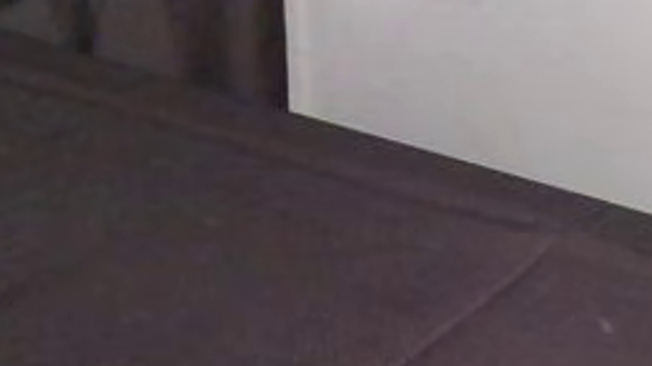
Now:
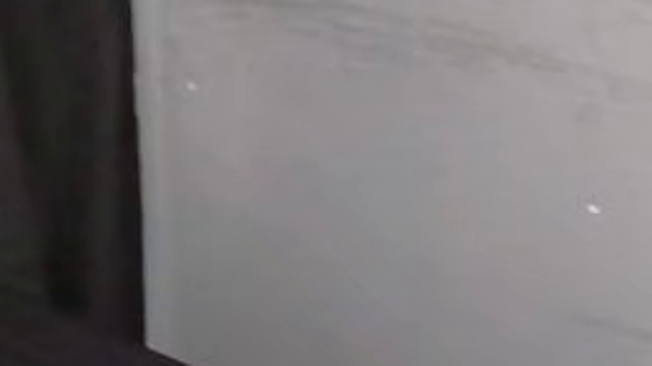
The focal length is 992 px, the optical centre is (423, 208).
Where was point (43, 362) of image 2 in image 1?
[213, 135]
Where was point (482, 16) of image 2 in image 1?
out of view
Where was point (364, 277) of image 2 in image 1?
[531, 85]
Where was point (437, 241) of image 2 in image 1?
[616, 37]
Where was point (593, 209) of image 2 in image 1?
out of view
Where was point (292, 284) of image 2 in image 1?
[448, 101]
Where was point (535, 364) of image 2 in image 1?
out of view
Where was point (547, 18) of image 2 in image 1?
out of view
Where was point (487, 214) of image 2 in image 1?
out of view
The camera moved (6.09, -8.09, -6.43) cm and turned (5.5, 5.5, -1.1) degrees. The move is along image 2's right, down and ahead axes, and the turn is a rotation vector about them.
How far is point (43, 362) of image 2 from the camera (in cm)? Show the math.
In image 1: (213, 135)
Lens distortion: small
Without the rotation = (213, 135) rotated by (-5.5, -5.5, 1.1) degrees = (112, 225)
Disparity in y = 225 - 362 = -137 px
Pixels from centre = 225 - 208 = 17 px
Depth = (focal length × move down - pixels from centre × move ahead) / disparity = (992 × (-8.09) - 17 × (-6.43)) / (-137) = (-8025.28 - (-109.31)) / (-137) = -7915.97 / (-137) = 57.8 cm
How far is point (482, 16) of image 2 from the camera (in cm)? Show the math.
In image 1: out of view, so can't triangulate
Estimated depth ≈ 73.5 cm
